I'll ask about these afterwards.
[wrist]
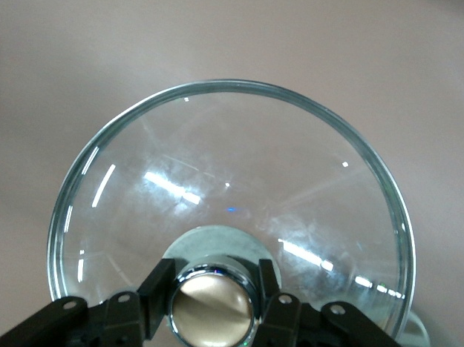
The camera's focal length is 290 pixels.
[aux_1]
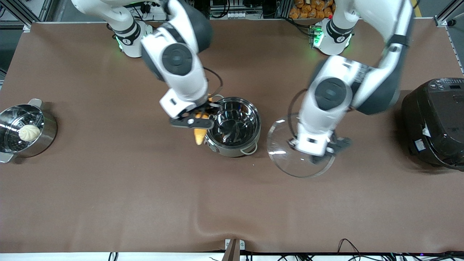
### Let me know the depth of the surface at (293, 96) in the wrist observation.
0.177 metres.

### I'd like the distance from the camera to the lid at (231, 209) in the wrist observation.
0.217 metres.

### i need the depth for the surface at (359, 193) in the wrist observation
0.328 metres.

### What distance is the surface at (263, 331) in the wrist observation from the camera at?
0.089 metres.

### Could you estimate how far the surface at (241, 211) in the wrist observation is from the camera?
0.218 metres.

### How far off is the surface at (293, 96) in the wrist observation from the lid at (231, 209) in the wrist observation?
0.093 metres.

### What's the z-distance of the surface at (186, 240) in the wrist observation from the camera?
0.154 metres.

